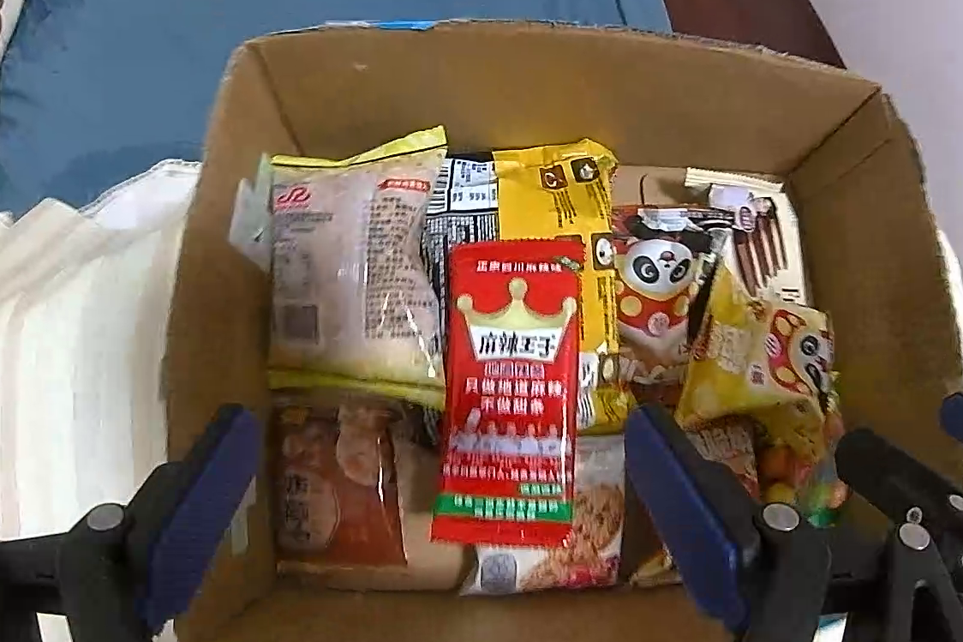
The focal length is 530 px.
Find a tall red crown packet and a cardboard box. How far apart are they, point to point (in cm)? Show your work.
Tall red crown packet: pixel (518, 292), depth ≈ 21.9 cm
Cardboard box: pixel (328, 91), depth ≈ 22.8 cm
Gap in the image plane ≈ 12.3 cm
Depth gap = 22.8 − 21.9 = 0.9 cm
Total distance = √(gap in the image plane² + depth gap²) = √(12.3² + 0.9²) = 12.3 cm
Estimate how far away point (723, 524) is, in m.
0.066
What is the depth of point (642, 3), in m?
0.789
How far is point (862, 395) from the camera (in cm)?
21.0
